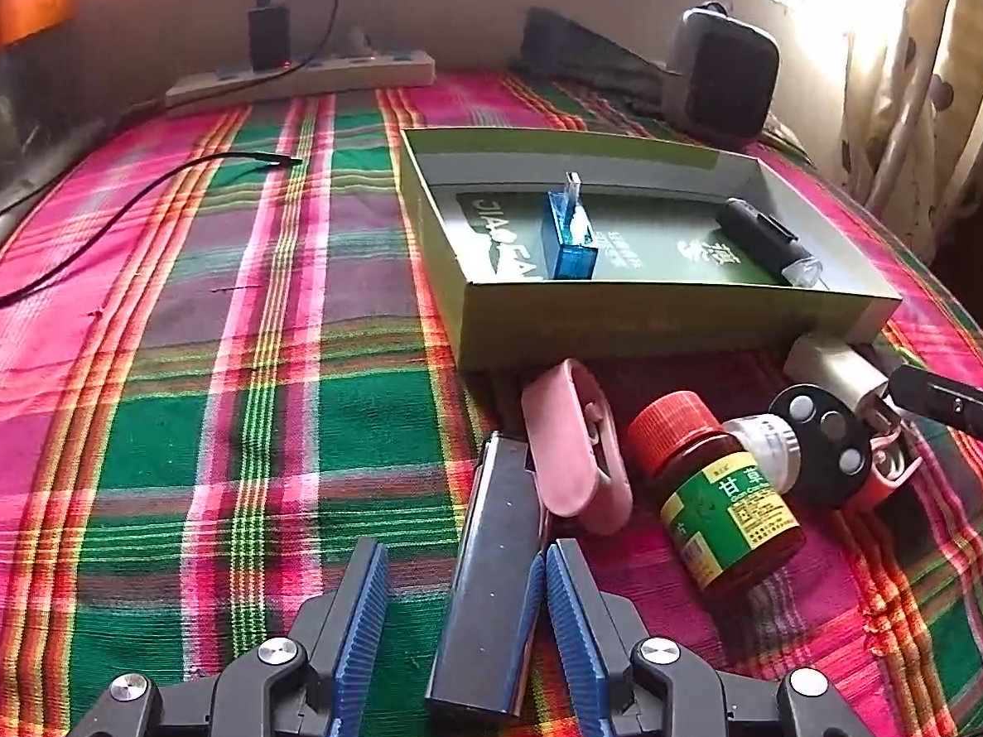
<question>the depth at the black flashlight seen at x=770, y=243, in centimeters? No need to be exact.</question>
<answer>23 cm</answer>
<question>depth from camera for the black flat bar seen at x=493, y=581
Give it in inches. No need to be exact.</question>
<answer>5 in</answer>
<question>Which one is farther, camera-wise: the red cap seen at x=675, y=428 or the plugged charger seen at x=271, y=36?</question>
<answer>the plugged charger</answer>
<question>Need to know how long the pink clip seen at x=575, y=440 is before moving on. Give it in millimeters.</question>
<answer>49 mm</answer>
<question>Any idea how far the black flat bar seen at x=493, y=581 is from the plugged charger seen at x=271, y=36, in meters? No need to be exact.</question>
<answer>0.50 m</answer>
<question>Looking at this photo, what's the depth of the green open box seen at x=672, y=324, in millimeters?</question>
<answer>172 mm</answer>
